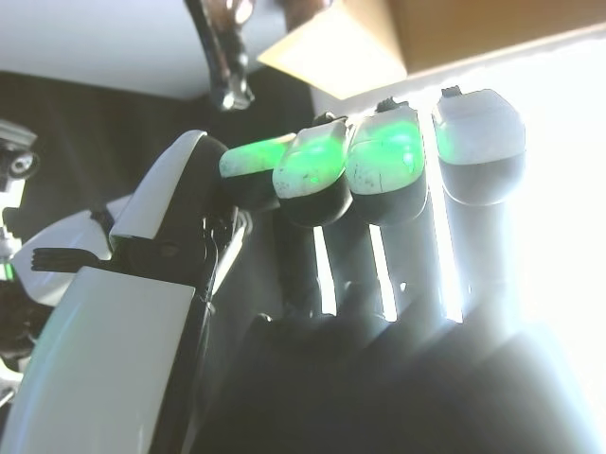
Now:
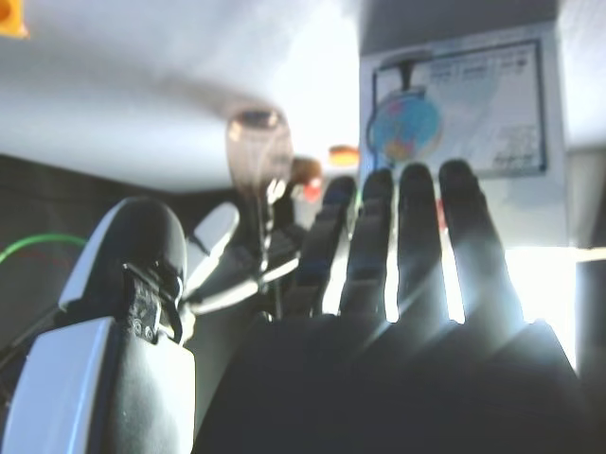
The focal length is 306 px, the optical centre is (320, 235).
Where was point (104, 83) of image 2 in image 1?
out of view
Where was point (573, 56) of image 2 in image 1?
out of view
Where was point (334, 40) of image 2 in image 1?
out of view
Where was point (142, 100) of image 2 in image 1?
out of view
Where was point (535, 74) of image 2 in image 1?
out of view
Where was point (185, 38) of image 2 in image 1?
out of view
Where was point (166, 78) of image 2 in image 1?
out of view
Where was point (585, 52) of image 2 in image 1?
out of view
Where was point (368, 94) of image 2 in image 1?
out of view
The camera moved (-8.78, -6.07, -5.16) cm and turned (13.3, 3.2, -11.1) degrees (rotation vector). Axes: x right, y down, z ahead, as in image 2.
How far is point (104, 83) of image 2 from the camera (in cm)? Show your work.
Match in image 1: out of view, so can't triangulate
Estimated depth ≈ 31.4 cm
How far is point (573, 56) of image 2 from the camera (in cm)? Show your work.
Match in image 1: out of view, so can't triangulate
Estimated depth ≈ 23.2 cm
